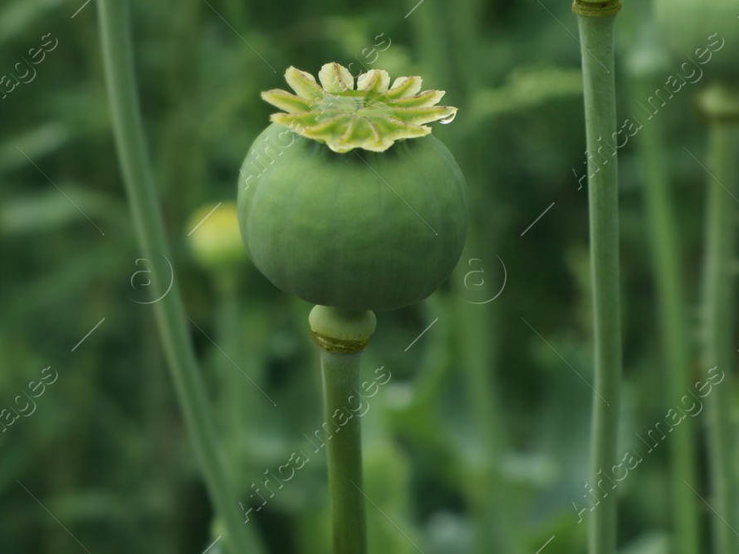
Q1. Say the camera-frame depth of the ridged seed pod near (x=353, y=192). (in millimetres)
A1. Around 382 millimetres

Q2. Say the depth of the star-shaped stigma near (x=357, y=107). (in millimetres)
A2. Around 390 millimetres

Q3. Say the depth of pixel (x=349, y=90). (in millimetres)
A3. Around 396 millimetres

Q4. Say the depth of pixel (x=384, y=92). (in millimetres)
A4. Around 392 millimetres

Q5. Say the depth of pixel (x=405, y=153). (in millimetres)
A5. Around 385 millimetres

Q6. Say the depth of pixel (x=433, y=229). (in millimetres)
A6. Around 383 millimetres

